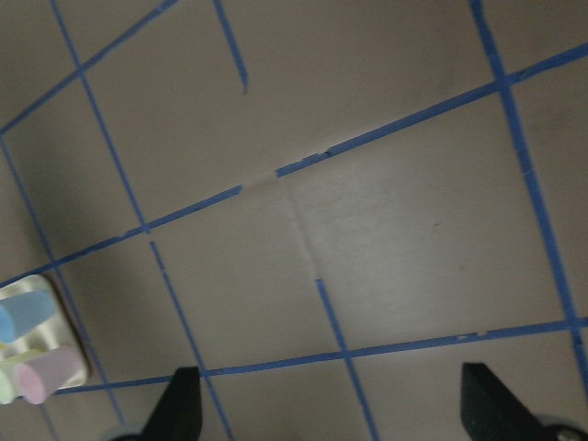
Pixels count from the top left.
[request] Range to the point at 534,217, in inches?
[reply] About 15.8in
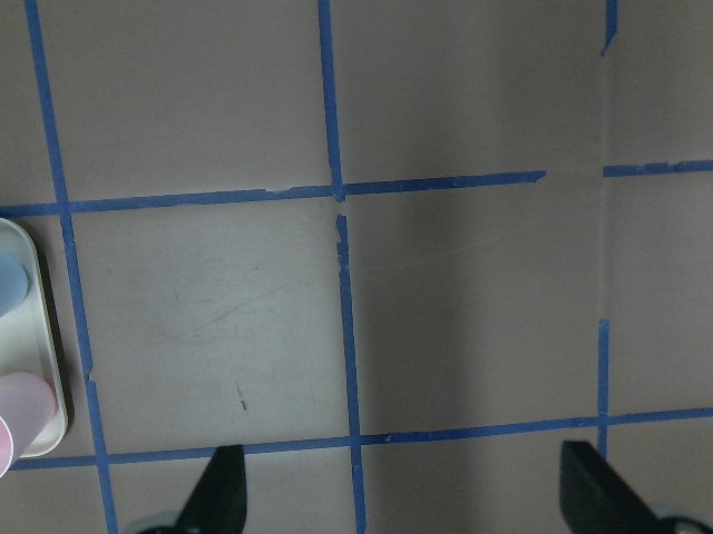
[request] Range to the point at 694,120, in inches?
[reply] About 18.0in
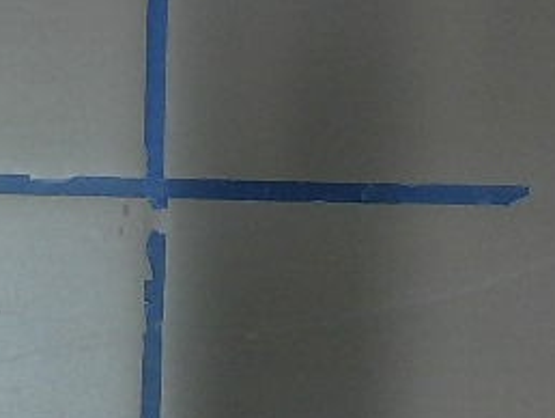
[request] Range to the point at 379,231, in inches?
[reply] About 20.2in
